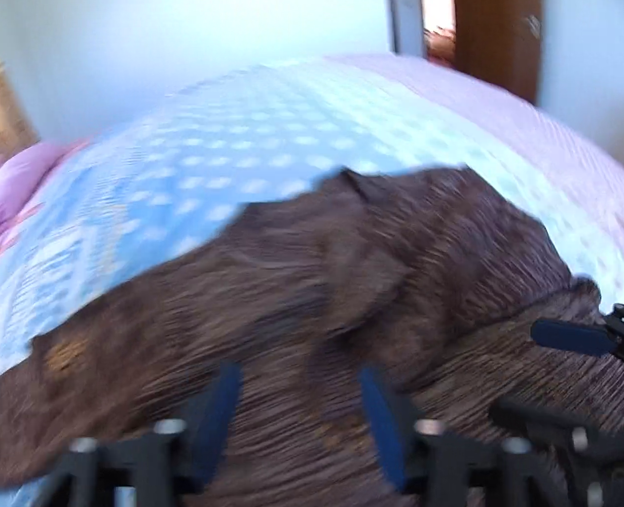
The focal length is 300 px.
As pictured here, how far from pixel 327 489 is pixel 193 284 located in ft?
0.652

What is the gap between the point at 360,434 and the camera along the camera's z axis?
0.150 m

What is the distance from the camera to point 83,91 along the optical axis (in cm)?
138.0

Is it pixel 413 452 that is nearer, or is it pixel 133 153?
pixel 413 452

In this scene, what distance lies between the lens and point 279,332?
197 millimetres

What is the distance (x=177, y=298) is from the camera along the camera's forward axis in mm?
242

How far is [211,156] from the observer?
0.441 metres

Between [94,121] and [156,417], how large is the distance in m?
2.233

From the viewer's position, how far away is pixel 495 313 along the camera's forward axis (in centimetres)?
18.8

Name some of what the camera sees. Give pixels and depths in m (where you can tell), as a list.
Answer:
- brown striped garment (307, 302): 0.206 m
- doorway (468, 6)

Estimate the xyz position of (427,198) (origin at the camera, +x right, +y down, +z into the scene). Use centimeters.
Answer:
(11.2, -5.5, 27.5)

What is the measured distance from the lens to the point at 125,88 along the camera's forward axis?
1505 millimetres

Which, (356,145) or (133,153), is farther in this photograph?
(133,153)

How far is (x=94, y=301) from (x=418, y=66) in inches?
40.68

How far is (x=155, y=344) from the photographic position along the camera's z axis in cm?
20.7

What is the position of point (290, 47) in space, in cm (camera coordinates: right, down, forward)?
(-12.1, -141.1, 169.6)

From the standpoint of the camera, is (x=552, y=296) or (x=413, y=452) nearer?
(x=413, y=452)

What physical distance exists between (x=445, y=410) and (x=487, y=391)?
0.032 meters
